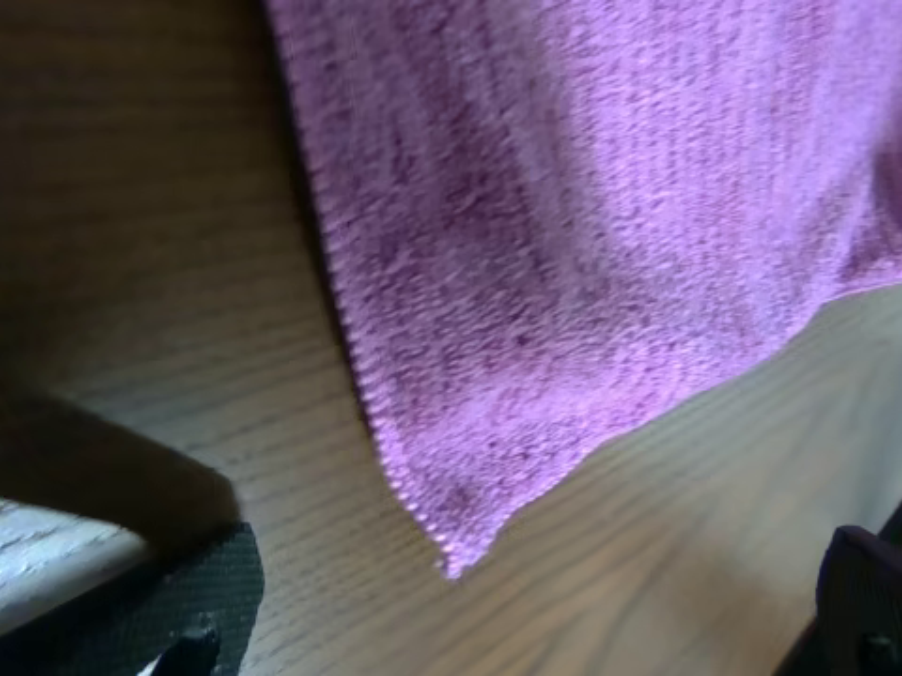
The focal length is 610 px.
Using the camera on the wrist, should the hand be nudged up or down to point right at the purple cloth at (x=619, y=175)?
up
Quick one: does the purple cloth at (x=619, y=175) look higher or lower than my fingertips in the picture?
higher
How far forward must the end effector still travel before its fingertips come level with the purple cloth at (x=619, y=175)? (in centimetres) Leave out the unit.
7.1
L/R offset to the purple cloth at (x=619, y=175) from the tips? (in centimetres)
2.0 to the right
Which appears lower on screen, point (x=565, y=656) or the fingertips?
point (x=565, y=656)
